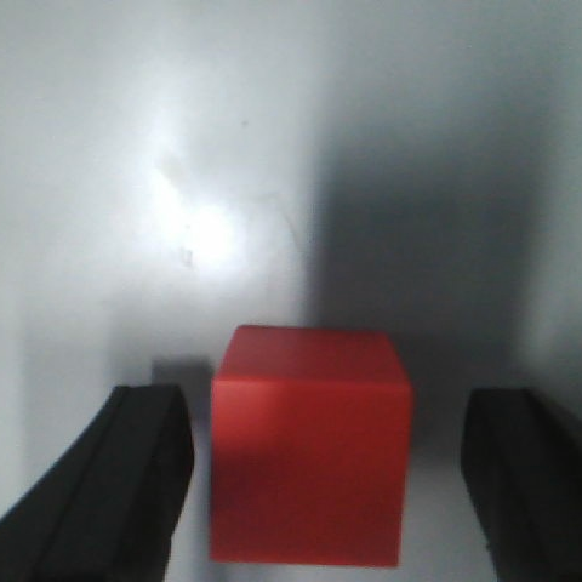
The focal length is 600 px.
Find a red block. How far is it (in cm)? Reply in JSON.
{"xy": [312, 403], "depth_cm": 11.2}
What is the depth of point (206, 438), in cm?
15.1
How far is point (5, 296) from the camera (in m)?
0.148
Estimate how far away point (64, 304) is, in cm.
14.8
